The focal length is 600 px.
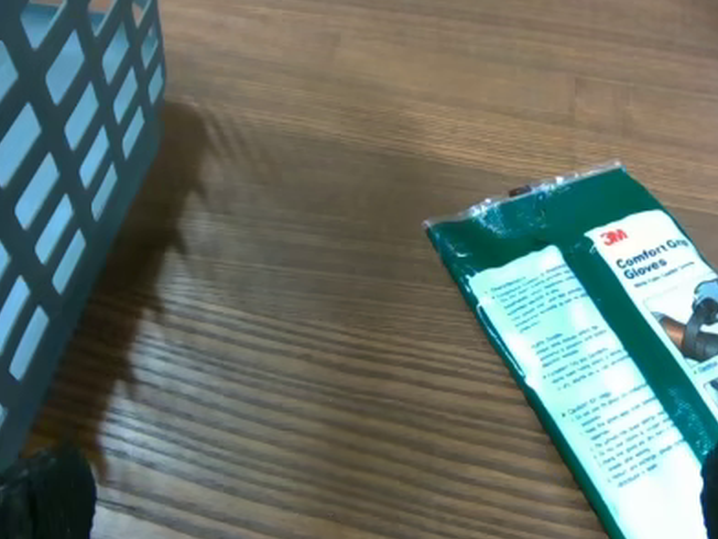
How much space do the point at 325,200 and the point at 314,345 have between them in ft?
0.286

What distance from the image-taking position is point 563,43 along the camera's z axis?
417 mm

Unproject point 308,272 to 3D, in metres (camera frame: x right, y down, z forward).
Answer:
(-0.025, 0.001, 0.306)

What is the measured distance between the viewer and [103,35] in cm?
23.0

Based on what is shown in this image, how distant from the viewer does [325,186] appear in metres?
0.336

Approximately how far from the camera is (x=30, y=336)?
22.8 cm

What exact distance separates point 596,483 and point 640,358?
0.213 feet

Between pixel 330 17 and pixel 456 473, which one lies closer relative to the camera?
pixel 456 473

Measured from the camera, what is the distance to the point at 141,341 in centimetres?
28.3

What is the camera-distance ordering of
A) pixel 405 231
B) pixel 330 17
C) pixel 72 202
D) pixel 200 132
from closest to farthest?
pixel 72 202
pixel 405 231
pixel 200 132
pixel 330 17

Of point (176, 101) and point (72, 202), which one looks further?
point (176, 101)

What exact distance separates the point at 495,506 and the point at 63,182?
21.4 cm

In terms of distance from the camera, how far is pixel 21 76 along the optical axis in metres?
0.181

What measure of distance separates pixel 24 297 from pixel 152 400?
7.2 cm

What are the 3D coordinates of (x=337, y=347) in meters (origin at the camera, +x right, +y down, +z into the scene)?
(-0.009, 0.037, 0.285)

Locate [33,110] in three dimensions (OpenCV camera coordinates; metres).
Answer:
(-0.102, -0.050, 0.193)

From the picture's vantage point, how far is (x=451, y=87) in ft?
1.266

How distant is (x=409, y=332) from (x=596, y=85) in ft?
0.767

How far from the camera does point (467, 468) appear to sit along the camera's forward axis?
10.11 inches

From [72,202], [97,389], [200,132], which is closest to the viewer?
[72,202]

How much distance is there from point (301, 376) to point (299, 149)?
14.0cm

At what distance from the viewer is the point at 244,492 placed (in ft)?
0.818
